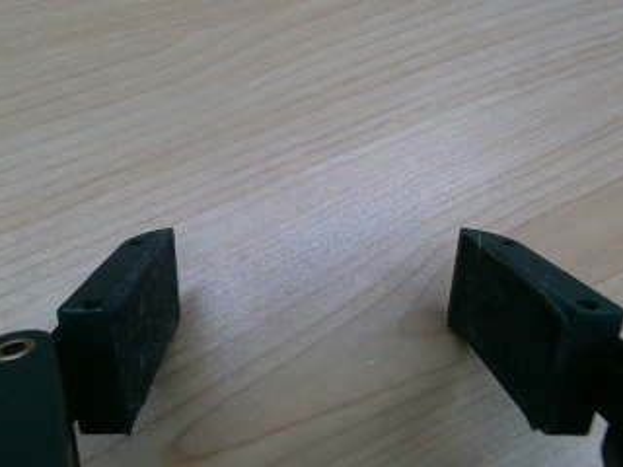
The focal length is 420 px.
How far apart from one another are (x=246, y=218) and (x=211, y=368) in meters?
0.042

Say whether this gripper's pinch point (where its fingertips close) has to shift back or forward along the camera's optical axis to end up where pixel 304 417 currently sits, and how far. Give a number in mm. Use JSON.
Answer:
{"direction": "back", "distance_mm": 19}

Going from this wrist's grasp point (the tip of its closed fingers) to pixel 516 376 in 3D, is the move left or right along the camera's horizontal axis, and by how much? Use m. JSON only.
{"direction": "right", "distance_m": 0.036}

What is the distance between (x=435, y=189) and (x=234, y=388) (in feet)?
0.262

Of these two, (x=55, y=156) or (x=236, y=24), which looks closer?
(x=55, y=156)

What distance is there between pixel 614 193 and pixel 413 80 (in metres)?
0.071

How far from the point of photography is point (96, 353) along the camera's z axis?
2.43 inches

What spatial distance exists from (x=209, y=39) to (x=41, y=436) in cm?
14.8

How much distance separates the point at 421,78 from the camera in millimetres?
153

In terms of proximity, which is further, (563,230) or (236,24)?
(236,24)

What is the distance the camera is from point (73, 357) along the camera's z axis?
62 millimetres

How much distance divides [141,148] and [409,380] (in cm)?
10.2

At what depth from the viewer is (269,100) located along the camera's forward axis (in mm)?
143

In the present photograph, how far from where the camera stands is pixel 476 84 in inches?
6.02

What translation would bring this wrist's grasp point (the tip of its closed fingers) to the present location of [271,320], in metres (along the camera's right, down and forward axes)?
(-0.009, 0.014, -0.008)

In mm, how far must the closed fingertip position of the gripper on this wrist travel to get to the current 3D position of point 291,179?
28

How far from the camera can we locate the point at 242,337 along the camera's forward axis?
0.103 m

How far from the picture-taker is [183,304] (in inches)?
4.17

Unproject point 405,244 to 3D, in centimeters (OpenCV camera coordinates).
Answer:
(2.6, 0.3, 11.9)

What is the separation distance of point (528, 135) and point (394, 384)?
0.308 feet

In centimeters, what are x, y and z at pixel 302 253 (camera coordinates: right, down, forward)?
(-0.3, 0.6, 11.5)

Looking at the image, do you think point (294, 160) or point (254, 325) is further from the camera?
point (294, 160)

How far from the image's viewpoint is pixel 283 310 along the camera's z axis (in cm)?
10.7

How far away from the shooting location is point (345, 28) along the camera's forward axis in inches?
6.48

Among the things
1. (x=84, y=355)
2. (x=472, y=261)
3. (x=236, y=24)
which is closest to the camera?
(x=84, y=355)

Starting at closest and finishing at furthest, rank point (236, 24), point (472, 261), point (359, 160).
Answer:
1. point (472, 261)
2. point (359, 160)
3. point (236, 24)

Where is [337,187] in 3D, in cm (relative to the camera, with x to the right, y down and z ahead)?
(0.7, -1.4, 12.7)
